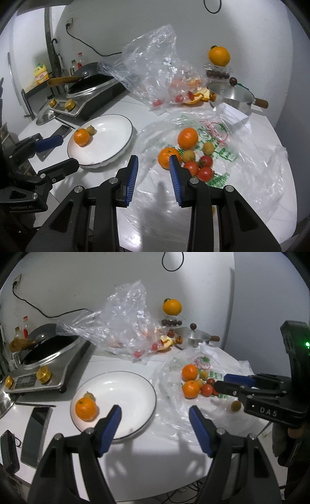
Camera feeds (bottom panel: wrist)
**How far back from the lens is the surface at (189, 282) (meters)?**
about 0.535 m

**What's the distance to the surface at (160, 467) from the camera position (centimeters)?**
about 14.0 cm

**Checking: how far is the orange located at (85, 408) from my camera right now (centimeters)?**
about 17.9 cm

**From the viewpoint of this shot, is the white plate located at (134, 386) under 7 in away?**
no

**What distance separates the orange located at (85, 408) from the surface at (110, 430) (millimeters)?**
about 128 mm

